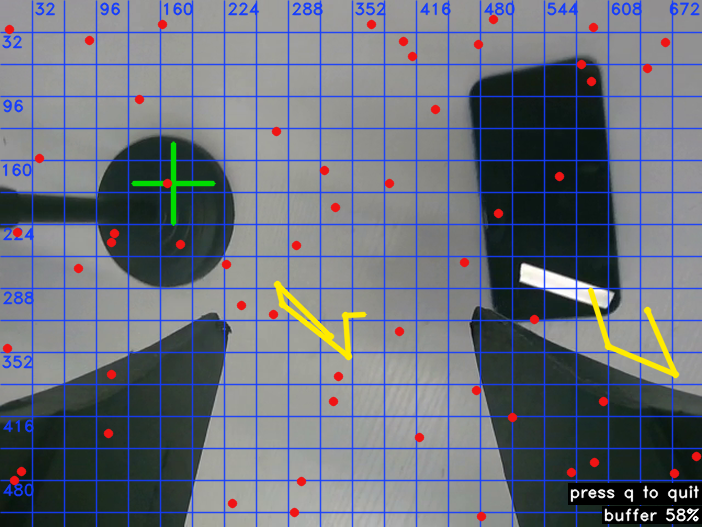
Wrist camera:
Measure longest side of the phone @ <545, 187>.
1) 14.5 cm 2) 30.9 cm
1
